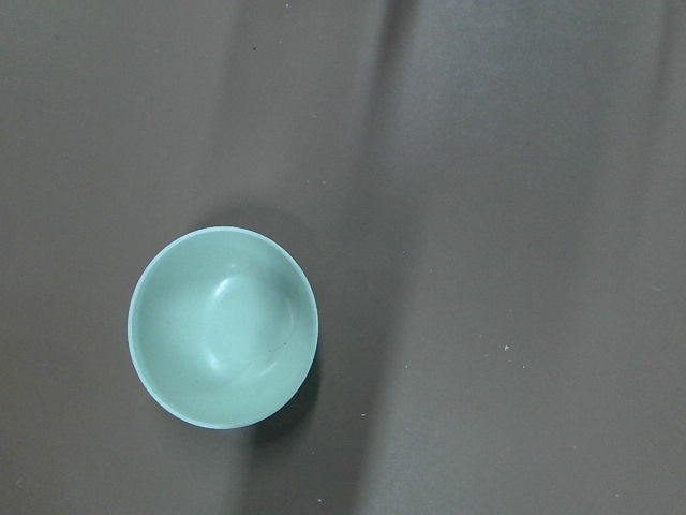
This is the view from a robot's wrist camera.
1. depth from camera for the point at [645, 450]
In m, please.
about 0.336 m
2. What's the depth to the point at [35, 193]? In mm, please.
about 425 mm
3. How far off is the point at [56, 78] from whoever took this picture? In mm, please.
about 430 mm
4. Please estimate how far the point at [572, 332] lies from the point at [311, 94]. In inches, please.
about 10.4 in
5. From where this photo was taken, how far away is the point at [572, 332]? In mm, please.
about 350 mm
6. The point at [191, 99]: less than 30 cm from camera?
no
